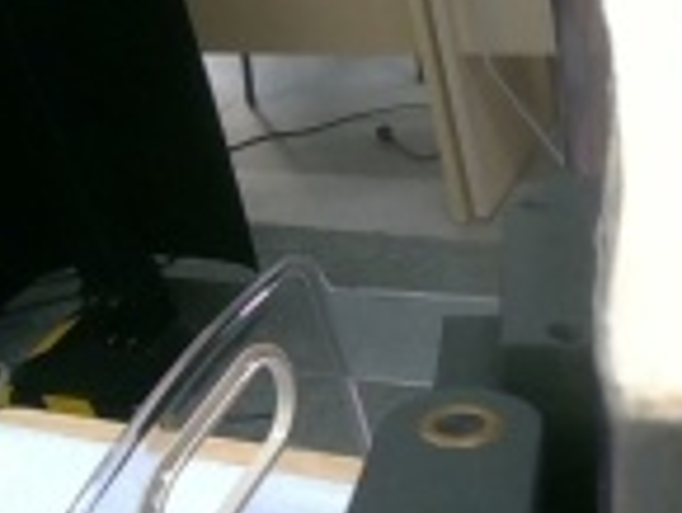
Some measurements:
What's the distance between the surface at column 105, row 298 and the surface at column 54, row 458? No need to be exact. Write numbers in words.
One hundred nineteen centimetres

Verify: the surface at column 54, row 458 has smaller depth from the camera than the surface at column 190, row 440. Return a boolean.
False

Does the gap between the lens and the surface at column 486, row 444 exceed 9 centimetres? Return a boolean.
False

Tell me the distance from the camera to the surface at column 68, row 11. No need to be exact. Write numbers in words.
One hundred forty-four centimetres

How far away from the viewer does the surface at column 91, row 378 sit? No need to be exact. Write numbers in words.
One hundred sixty-four centimetres

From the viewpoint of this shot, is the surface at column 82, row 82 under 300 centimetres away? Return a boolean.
True

